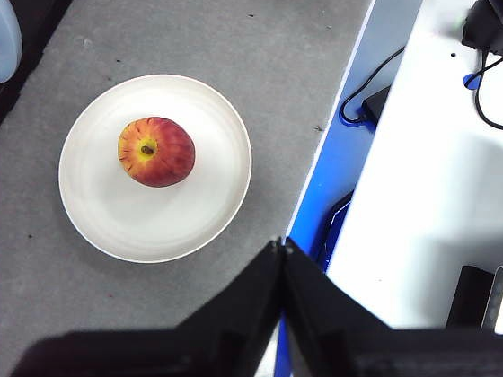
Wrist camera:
(1) how wide would u say the plate at <136, 222> is
[cm]
Solution: 20 cm
(2) Measure the width of the apple at <155, 150> from the image. [cm]
Solution: 7 cm
